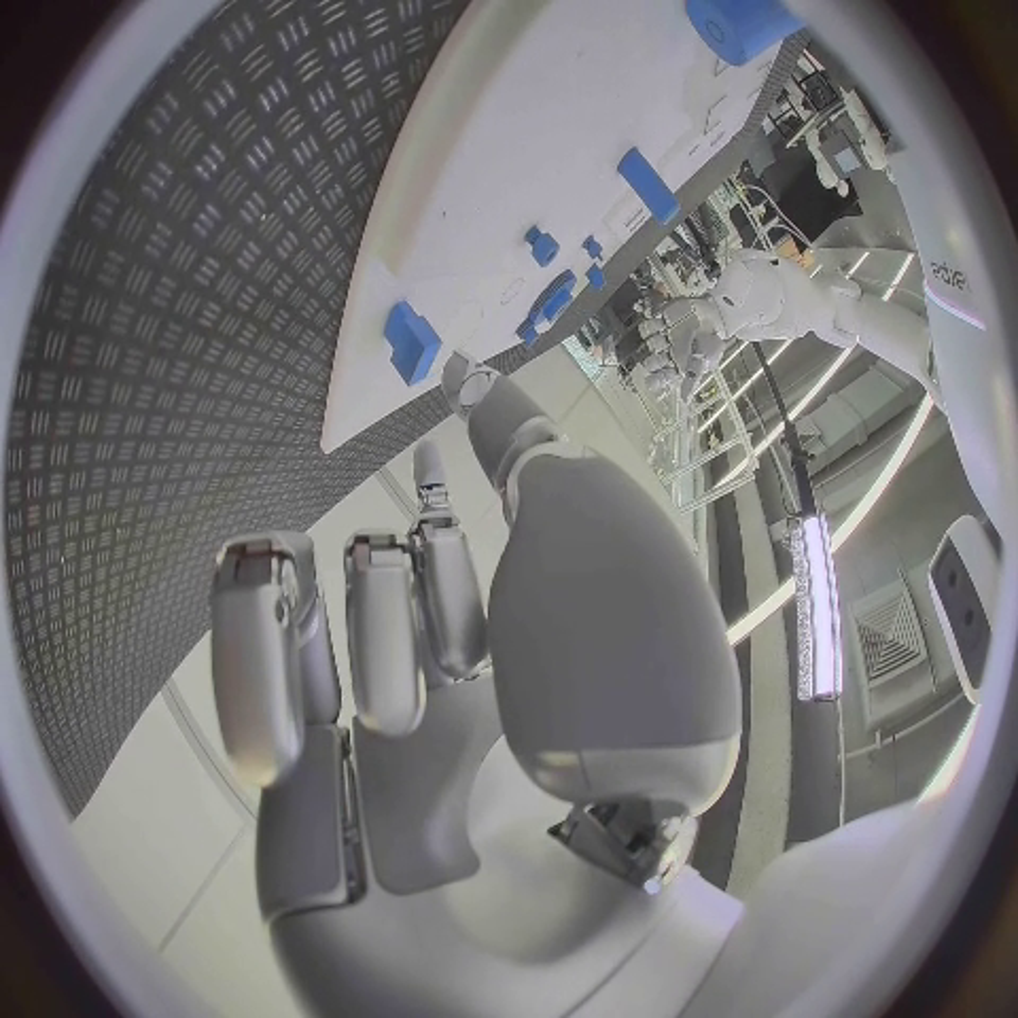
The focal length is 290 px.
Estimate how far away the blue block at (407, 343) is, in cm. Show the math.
True size ~ 2.2 cm
Endpoints: (390, 361), (428, 323)
Apparent size = sqrt((428 - 390)**2 + (361 - 323)**2) = 54 px
Distance = focal length * true size / apparent size = 290 * 2.2 / 54 = 11.8 cm
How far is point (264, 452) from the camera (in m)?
0.114
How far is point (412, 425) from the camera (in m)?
0.298
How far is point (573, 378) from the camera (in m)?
1.373
